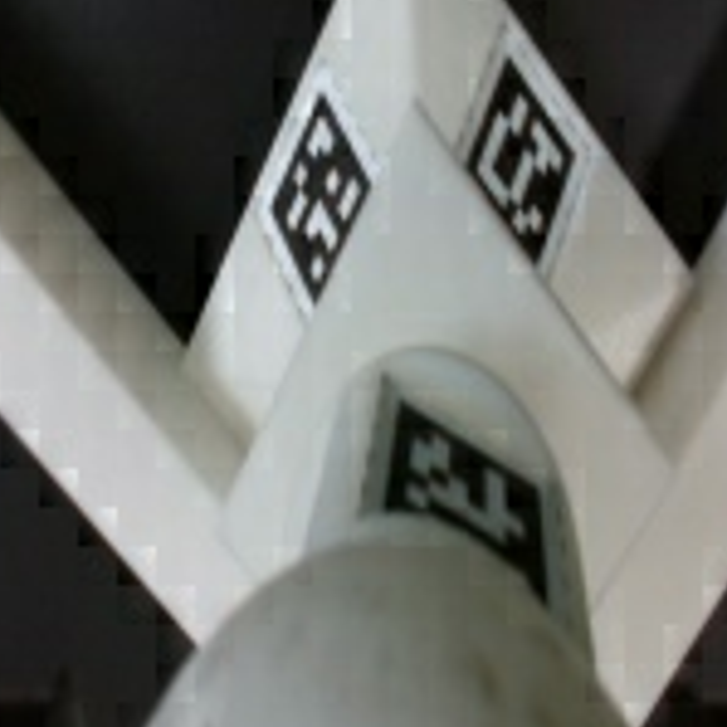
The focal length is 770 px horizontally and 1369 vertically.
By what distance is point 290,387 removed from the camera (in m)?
0.14

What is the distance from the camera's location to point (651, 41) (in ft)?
0.60

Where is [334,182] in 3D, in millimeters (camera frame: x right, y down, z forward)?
(-7, -23, 175)

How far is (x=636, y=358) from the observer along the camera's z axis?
7.24 inches

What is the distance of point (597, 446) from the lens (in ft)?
0.45

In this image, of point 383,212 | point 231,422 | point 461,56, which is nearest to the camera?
point 383,212

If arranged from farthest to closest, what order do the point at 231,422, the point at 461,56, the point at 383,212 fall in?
the point at 231,422, the point at 461,56, the point at 383,212

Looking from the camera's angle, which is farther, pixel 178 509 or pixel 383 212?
pixel 178 509

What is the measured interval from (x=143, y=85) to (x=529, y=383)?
10.5 cm

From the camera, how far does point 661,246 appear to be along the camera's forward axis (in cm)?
18.3

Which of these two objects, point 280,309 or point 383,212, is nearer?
point 383,212

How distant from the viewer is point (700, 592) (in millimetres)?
175

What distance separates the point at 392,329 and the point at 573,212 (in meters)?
0.06

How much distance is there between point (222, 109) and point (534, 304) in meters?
0.09

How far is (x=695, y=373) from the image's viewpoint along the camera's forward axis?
0.17 m

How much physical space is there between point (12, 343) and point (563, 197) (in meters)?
0.12

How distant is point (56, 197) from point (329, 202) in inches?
2.77

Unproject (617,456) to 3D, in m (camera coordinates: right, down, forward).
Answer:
(0.044, 0.009, 0.137)

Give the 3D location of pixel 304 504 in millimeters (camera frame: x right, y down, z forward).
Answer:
(-11, 15, 141)

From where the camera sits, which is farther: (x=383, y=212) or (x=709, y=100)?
(x=709, y=100)

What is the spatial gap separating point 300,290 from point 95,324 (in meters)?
0.05

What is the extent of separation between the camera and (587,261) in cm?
17.8

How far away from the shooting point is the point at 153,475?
6.76 inches
